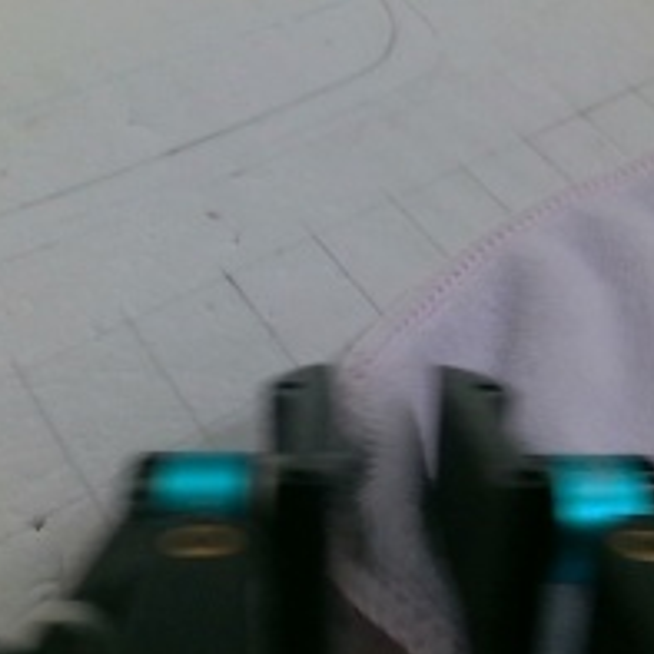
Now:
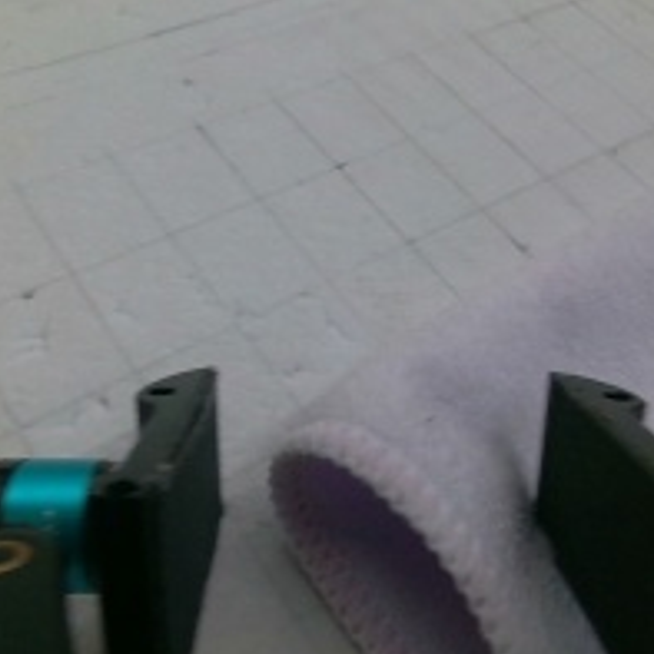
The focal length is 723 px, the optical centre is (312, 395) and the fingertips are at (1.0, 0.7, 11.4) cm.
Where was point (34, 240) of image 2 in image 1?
[44, 446]
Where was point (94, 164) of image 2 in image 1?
[110, 334]
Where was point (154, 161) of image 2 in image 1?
[179, 326]
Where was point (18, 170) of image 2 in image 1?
[20, 347]
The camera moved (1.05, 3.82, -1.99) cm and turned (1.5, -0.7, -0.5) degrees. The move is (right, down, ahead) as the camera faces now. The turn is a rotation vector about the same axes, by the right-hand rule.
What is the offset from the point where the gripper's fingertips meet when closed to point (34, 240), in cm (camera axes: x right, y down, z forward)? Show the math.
Same point in image 1: (44, 446)
Lens distortion: small
Without the rotation = (44, 446) rotated by (-1.5, 0.7, 0.5) degrees = (53, 462)
Parallax in y = 462 - 240 = 222 px
Pixels from centre = 462 - 395 = 67 px
Depth = (focal length × move down - pixels from centre × move ahead) / parallax = (723 × 3.82 - 67 × (-1.99)) / 222 = (2761.86 - (-133.33)) / 222 = 2895.19 / 222 = 13.0 cm
Right of the camera = (x - centre x) × depth / focal length = (34 - 312) × 13.0 / 723 = -5.0 cm
Down from the camera = (y - centre y) × depth / focal length = (240 - 395) × 13.0 / 723 = -2.8 cm
From the fingertips = (right, down, depth) - fingertips = (-5.0, -2.8, 13.0) - (1.0, 0.7, 11.4) = (-6.0, -3.5, 1.6) cm
Between the fingers? no
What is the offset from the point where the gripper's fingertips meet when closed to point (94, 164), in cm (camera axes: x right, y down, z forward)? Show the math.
Same point in image 1: (110, 334)
Lens distortion: small
Without the rotation = (110, 334) rotated by (-1.5, 0.7, 0.5) degrees = (120, 351)
Parallax in y = 351 - 164 = 187 px
Pixels from centre = 351 - 395 = -44 px
Depth = (focal length × move down - pixels from centre × move ahead) / parallax = (723 × 3.82 - (-44) × (-1.99)) / 187 = (2761.86 - 87.56) / 187 = 2674.3 / 187 = 14.3 cm
Right of the camera = (x - centre x) × depth / focal length = (94 - 312) × 14.3 / 723 = -4.3 cm
Down from the camera = (y - centre y) × depth / focal length = (164 - 395) × 14.3 / 723 = -4.6 cm
From the fingertips = (right, down, depth) - fingertips = (-4.3, -4.6, 14.3) - (1.0, 0.7, 11.4) = (-5.3, -5.3, 2.9) cm
Between the fingers? no
